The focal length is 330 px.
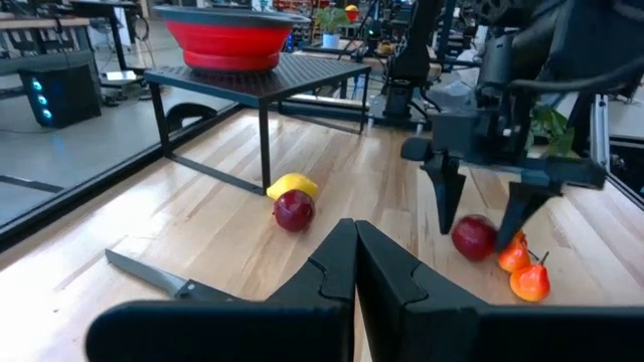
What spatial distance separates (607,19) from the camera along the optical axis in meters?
0.228

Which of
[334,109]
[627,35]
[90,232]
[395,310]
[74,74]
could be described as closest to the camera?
[395,310]

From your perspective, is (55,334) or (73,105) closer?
(55,334)

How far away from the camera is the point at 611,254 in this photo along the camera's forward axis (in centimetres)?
37.6

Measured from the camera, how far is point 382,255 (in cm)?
7.8

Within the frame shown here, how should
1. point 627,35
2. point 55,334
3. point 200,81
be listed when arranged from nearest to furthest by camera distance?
point 627,35 < point 55,334 < point 200,81

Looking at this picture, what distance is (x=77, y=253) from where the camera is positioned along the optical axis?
1.078 feet

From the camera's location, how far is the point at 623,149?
0.676 m

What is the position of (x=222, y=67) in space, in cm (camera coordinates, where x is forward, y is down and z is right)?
(44.9, -16.0, -14.0)

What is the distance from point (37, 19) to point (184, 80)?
10.389ft

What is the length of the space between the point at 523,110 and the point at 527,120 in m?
0.012

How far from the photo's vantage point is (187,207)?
0.416 metres

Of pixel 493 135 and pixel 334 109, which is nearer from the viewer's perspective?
pixel 493 135

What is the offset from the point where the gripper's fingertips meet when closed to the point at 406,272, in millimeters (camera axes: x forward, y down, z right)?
(-40, 0, 7)

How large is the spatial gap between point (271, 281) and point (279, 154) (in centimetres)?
31.0

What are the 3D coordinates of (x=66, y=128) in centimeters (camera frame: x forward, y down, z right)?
(287.0, -49.4, -228.9)

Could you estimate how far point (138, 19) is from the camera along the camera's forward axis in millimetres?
3919

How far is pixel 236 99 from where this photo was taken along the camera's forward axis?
39.7cm

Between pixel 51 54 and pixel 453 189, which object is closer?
pixel 453 189

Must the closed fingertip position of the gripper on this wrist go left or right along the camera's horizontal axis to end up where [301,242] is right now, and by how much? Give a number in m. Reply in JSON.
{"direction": "left", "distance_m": 0.035}

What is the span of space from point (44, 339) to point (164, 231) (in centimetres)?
14.3

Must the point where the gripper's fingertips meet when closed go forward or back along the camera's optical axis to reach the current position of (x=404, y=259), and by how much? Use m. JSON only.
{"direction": "back", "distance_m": 0.035}

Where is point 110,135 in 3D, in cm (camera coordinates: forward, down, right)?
(279.2, -41.8, -184.8)

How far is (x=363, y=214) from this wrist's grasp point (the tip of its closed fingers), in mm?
318

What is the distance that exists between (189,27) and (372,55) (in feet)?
5.150

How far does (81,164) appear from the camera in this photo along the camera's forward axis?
2.277m

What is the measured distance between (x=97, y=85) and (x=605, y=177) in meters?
3.879
